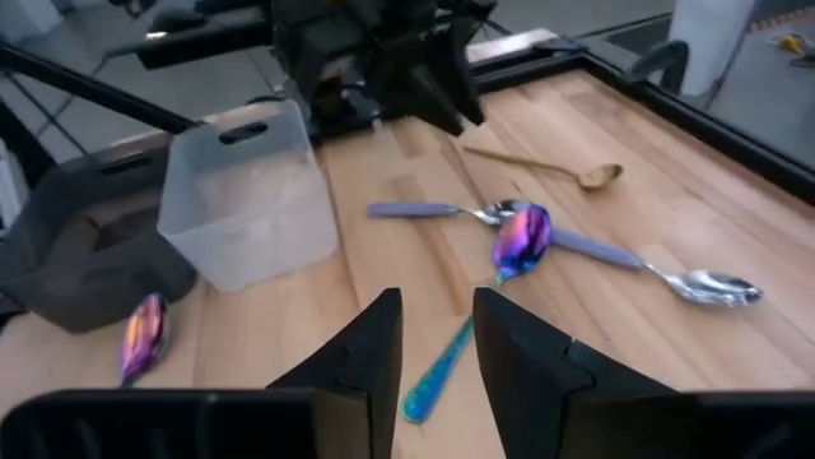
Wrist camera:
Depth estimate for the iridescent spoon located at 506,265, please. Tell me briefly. 0.345m from the camera.
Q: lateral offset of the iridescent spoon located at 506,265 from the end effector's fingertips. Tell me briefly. 0.073m right, approximately.
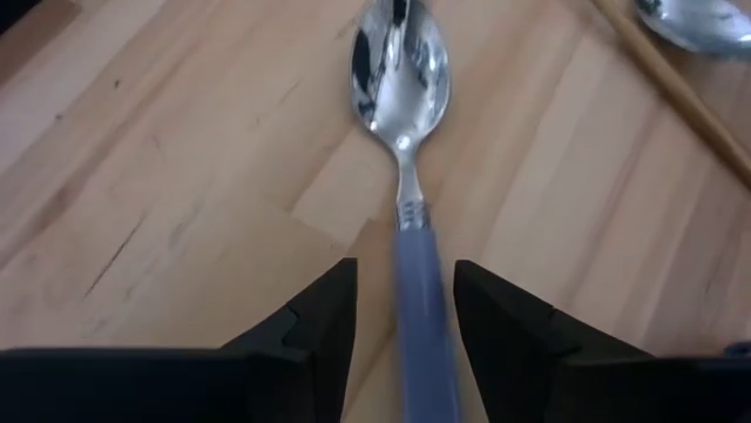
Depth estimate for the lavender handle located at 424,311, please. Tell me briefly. 0.105m from the camera.
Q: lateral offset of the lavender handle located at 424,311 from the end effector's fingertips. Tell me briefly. 0.003m right, approximately.
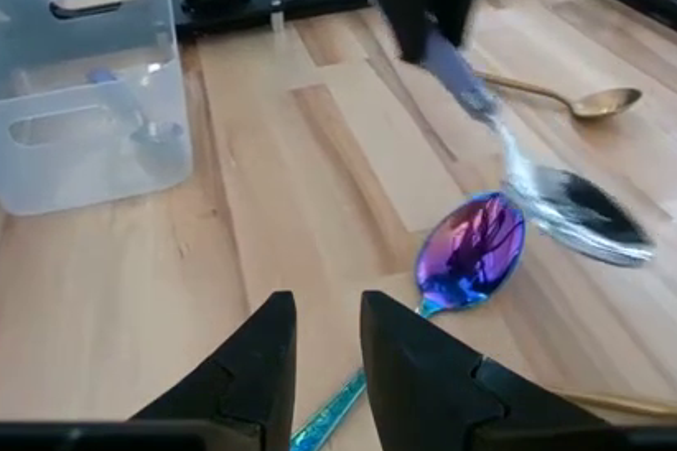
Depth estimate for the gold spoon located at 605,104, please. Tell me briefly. 0.363m from the camera.
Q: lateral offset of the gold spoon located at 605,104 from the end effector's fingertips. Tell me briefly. 0.208m right, approximately.
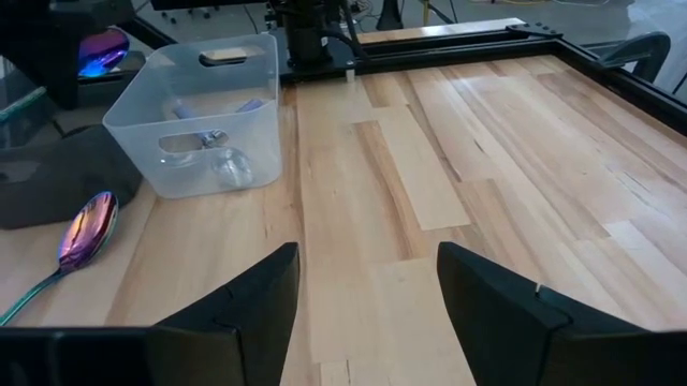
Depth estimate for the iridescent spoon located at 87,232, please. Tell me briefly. 0.274m from the camera.
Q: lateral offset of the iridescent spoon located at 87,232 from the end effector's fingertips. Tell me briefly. 0.213m left, approximately.
